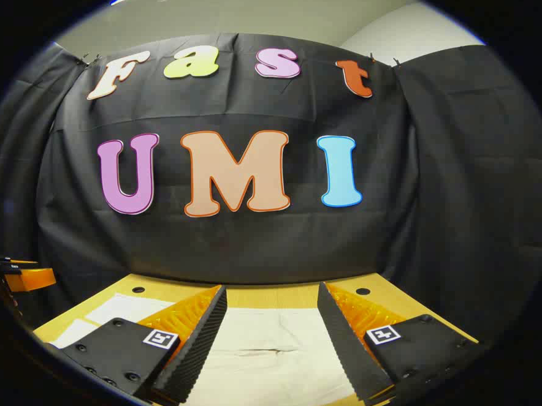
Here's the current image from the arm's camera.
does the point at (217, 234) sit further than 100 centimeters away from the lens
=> nope
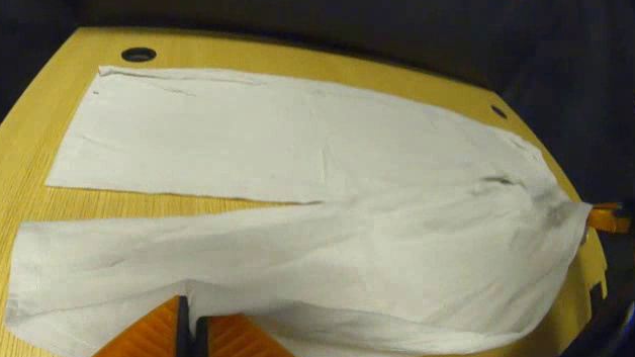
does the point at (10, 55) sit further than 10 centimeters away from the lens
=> yep
